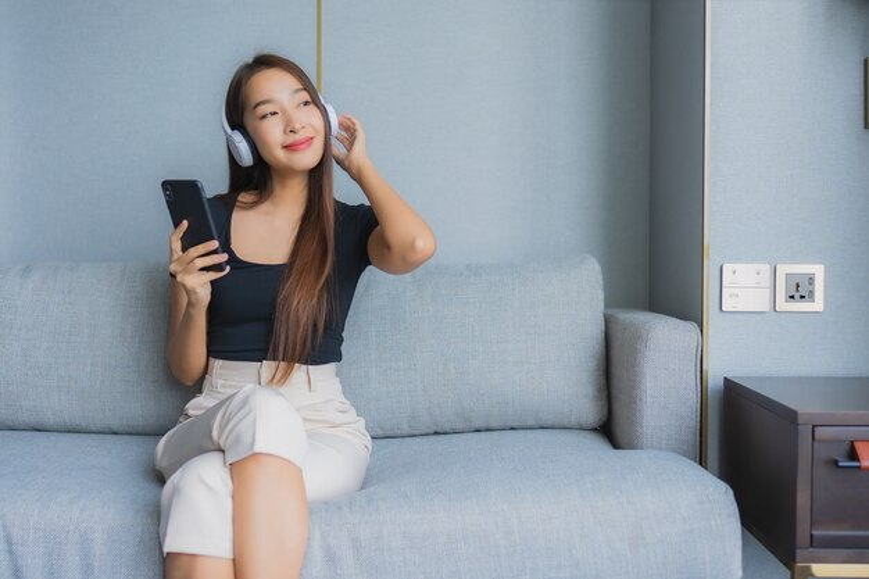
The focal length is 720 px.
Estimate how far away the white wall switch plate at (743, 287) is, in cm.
159.5
